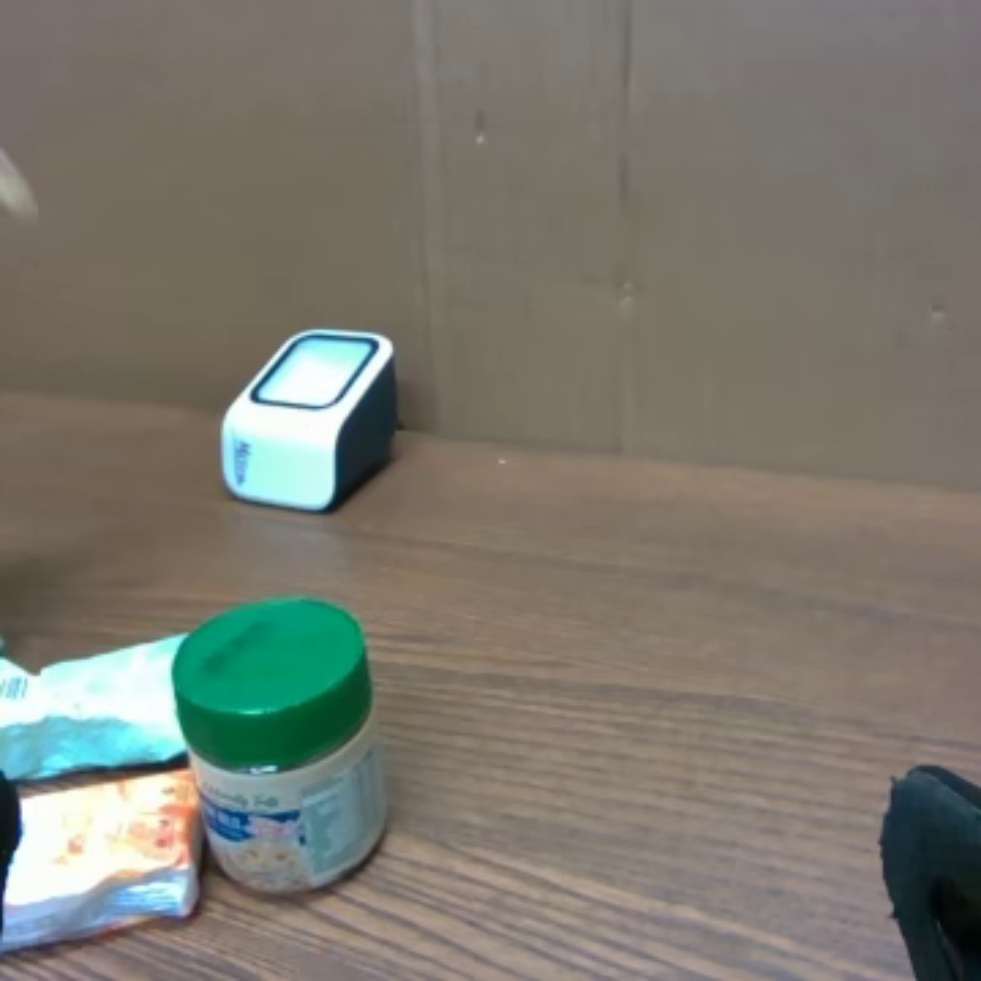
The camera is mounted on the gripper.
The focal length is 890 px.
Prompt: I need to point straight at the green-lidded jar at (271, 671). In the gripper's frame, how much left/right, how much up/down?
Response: 2.6 in left; 4.1 in down

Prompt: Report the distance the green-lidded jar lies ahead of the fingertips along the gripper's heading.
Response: 6.6 in

